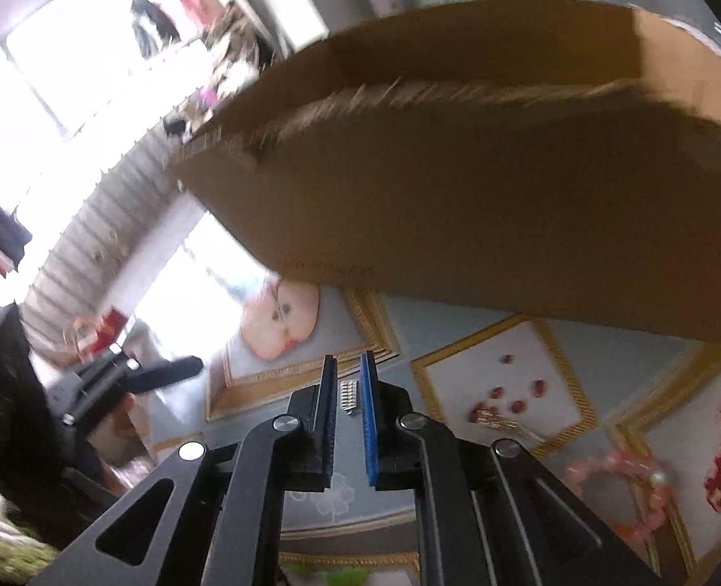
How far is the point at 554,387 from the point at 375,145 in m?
0.120

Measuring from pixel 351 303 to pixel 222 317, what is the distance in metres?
0.110

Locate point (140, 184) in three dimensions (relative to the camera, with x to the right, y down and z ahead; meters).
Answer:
(-1.699, -0.842, 1.830)

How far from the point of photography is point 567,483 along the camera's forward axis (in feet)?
0.281

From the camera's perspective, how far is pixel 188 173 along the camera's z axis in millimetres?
124

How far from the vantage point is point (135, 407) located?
20.8 cm

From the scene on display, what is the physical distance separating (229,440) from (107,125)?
2.571 m

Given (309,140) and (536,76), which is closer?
(309,140)

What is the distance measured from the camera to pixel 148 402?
20.5 cm

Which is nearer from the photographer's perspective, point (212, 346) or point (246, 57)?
point (212, 346)

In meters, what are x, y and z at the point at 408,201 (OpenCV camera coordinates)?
(0.015, -0.029, 0.093)

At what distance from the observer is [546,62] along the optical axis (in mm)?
167

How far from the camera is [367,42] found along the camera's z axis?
0.711 feet

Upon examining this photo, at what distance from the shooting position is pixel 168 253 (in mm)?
1530

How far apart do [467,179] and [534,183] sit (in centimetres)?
1.8

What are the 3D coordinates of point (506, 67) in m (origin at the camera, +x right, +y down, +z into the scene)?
(0.130, -0.194, 0.191)

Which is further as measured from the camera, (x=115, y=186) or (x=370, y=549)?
(x=115, y=186)

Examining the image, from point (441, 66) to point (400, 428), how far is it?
28.5 centimetres

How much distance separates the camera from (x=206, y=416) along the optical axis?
6.86 inches

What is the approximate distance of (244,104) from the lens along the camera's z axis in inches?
6.50

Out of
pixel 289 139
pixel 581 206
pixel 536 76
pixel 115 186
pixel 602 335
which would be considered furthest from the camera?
pixel 115 186

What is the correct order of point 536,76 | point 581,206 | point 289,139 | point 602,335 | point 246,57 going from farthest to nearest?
point 246,57
point 536,76
point 602,335
point 289,139
point 581,206

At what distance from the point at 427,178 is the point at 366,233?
43 mm
